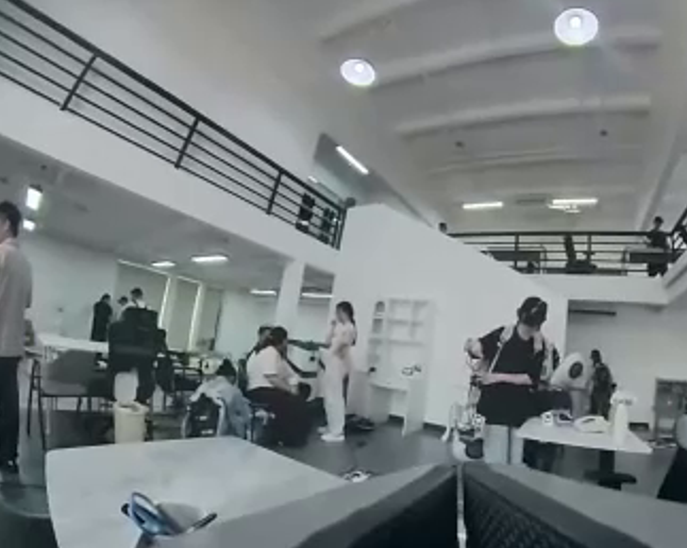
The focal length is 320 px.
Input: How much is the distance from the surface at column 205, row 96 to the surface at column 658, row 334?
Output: about 7.72 metres
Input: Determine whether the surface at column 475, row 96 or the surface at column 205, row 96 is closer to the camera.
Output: the surface at column 205, row 96
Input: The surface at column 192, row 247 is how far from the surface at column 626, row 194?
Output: about 9.40 metres
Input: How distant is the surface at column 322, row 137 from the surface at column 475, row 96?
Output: about 3.12 metres
